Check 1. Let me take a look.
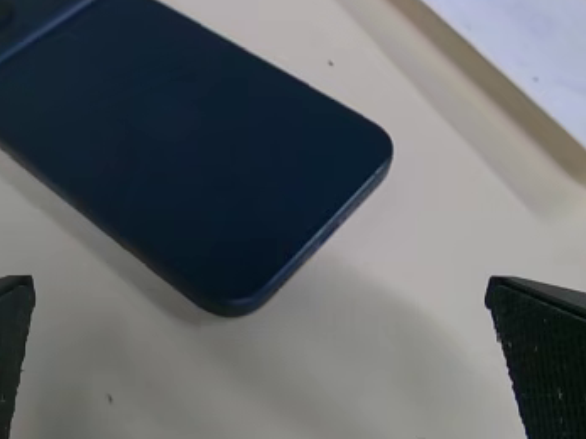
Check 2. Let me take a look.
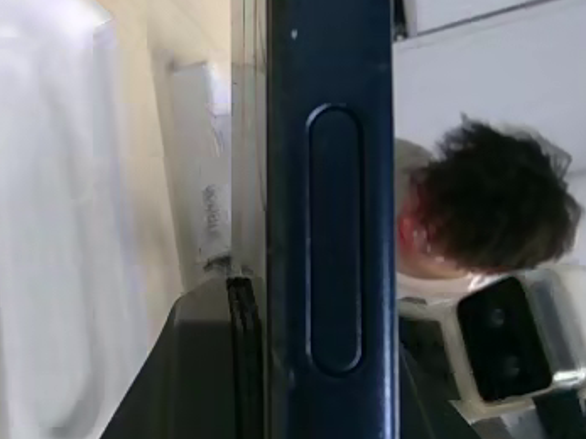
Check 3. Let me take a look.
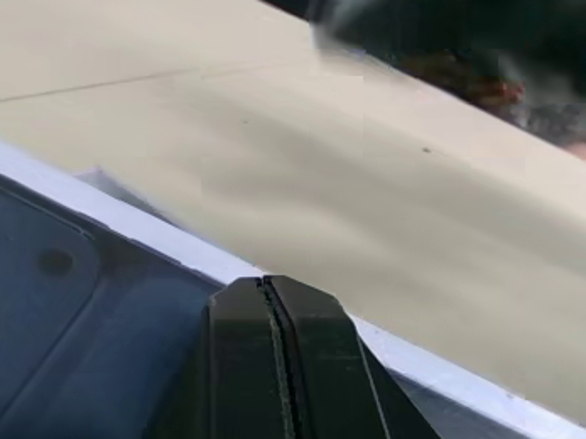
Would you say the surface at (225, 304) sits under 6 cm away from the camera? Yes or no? No.
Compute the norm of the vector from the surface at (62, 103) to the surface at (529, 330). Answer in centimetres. 21.9 cm.
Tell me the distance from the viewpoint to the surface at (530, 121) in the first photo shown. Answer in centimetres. 20.6 cm.
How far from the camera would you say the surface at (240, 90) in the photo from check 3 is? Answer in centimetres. 39.8 cm.
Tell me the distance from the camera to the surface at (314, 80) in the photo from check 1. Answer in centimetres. 21.2 cm.
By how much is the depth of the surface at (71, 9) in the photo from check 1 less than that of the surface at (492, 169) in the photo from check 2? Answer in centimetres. 71.8 cm.
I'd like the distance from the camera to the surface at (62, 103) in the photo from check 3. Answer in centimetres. 29.1 cm.
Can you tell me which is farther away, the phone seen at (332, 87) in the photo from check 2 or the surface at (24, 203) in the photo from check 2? The surface at (24, 203) in the photo from check 2.
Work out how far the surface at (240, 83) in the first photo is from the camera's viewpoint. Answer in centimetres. 19.9 cm.
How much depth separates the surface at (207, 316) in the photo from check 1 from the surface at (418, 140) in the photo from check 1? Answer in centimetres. 4.0 cm.
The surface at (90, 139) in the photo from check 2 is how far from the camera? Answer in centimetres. 26.5 cm.
